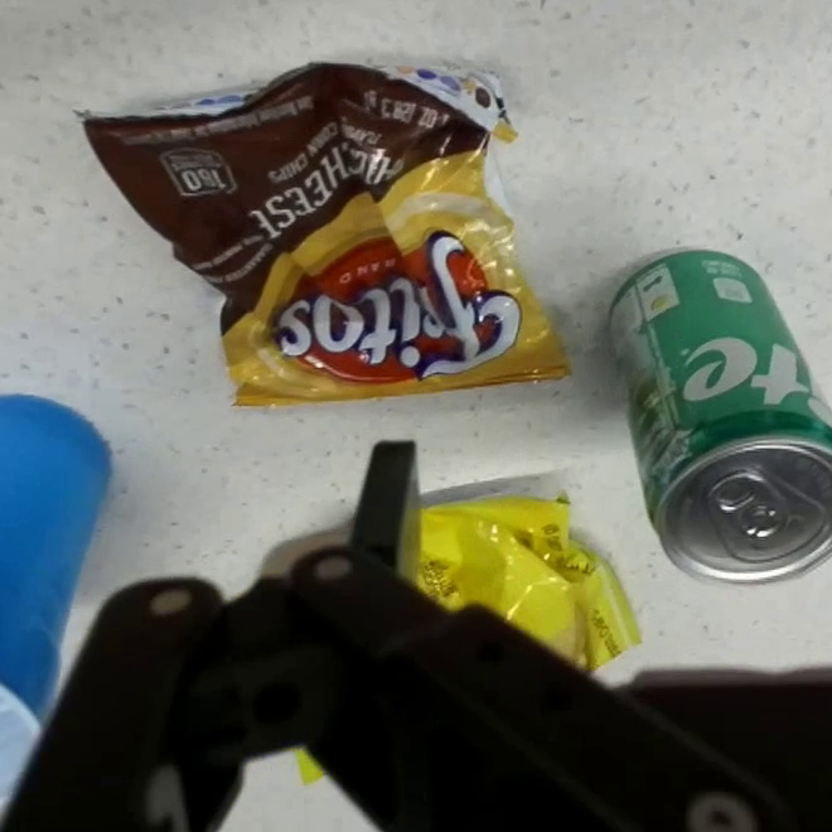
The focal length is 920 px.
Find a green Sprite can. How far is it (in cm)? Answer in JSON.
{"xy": [750, 477], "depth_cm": 23.5}
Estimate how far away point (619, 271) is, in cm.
31.8
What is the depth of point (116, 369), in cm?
33.3
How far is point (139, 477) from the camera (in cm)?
36.3
